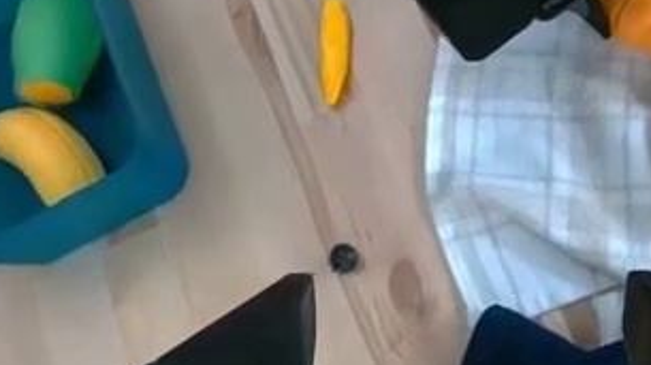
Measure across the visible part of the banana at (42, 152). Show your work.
Actual span ≈ 3.5 cm
Edge pixels: (24, 173), (68, 123)
Span in the image = √((68 - 24)² + (173 - 123)²) = 67 px
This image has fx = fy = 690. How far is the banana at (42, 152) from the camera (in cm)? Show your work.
Depth = focal length × actual span / span in the image = 690 × 3.5 / 67 = 36.0 cm
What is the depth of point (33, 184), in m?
0.372
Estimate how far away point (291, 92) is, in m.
0.391
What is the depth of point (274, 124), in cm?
38.7
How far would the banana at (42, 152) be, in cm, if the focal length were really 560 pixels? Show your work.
Depth = focal length × actual span / span in the image = 560 × 3.5 / 67 = 29.3 cm
